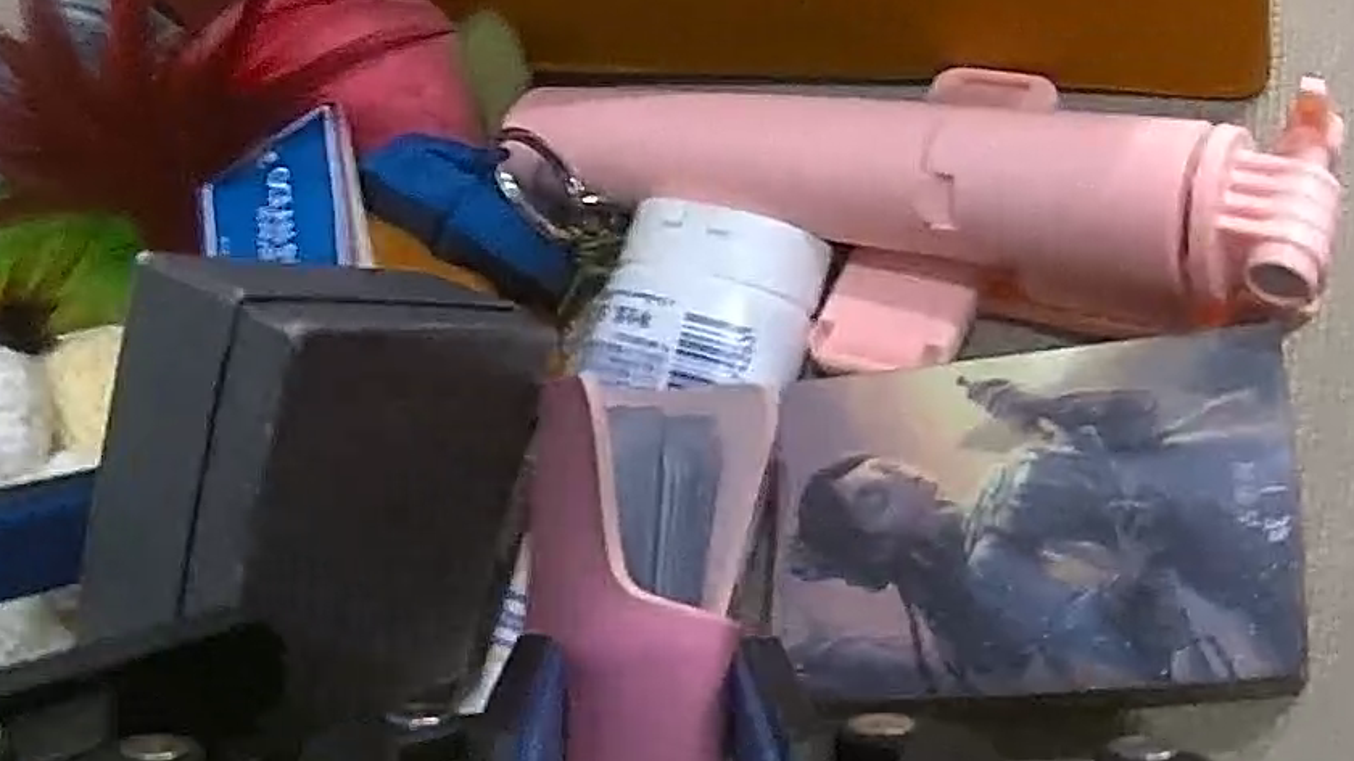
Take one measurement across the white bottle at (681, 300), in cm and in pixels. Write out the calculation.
Real span: about 3.9 cm
Opposite edges: (608, 281), (809, 333)
Span in pixels = sqrt((809 - 608)^2 + (333 - 281)^2) = 208 px
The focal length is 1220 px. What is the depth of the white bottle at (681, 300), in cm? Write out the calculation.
Depth = focal length * real span / span in pixels = 1220 * 3.9 / 208 = 22.9 cm
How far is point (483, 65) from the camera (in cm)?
25.9
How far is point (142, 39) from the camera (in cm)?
24.5
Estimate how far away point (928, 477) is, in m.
0.18
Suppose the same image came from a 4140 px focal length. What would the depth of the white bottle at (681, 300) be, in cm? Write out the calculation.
Depth = focal length * real span / span in pixels = 4140 * 3.9 / 208 = 77.6 cm
